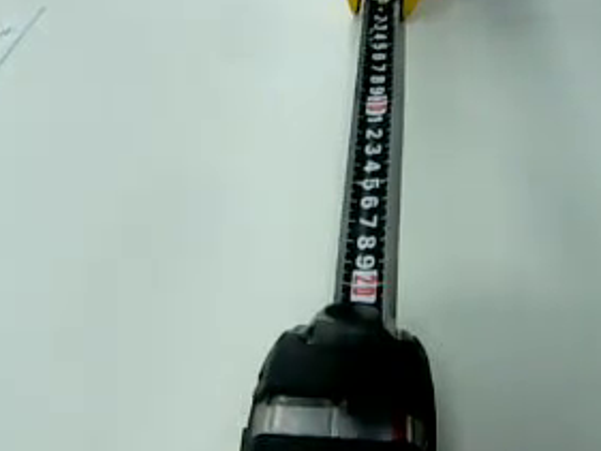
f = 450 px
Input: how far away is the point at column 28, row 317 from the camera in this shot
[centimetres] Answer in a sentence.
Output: The depth of the point at column 28, row 317 is 21 centimetres.
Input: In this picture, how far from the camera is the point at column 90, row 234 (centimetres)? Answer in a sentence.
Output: The distance from the camera to the point at column 90, row 234 is 23 centimetres.
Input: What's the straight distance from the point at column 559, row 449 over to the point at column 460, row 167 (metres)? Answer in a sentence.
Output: The distance from the point at column 559, row 449 to the point at column 460, row 167 is 0.15 metres.
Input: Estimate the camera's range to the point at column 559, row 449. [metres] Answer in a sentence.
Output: The z-distance from the camera to the point at column 559, row 449 is 0.15 metres.
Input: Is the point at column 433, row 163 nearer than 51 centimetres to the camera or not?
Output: Yes.
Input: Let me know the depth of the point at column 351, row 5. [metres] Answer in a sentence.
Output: The distance from the camera to the point at column 351, row 5 is 0.28 metres.
